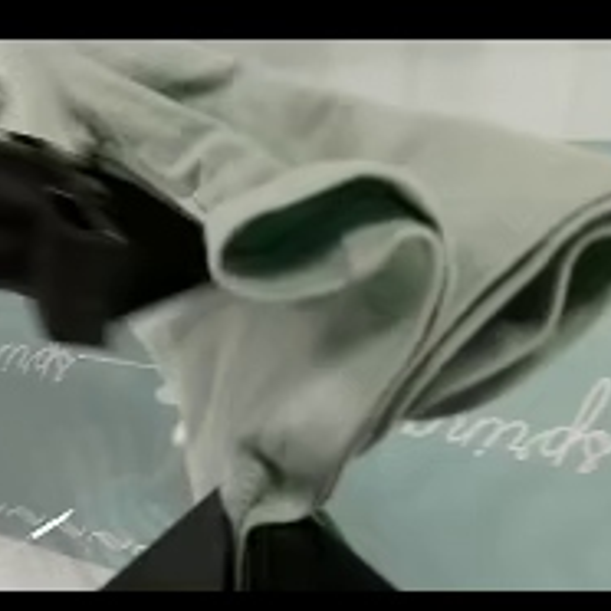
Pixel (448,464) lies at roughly 38.6 centimetres from the camera.
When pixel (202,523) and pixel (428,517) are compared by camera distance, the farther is pixel (428,517).
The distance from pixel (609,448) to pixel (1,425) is 37.4 centimetres.
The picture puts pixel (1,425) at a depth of 49.7 centimetres.
